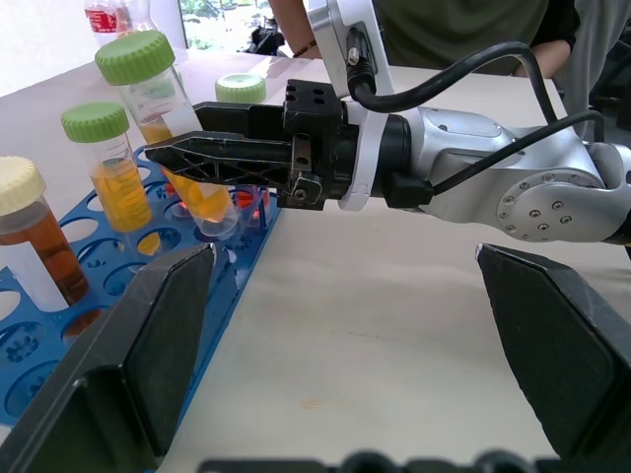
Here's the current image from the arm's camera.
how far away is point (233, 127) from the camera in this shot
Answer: Around 8.8 in
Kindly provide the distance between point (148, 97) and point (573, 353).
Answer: Around 7.8 in
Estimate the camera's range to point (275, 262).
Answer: Around 12.0 in
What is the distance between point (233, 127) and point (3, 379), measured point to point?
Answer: Around 6.7 in
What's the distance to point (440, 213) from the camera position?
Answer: Around 8.8 in
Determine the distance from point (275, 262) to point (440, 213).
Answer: Around 5.3 in
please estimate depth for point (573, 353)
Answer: Around 2.7 in
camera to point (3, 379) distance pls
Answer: Around 7.1 in
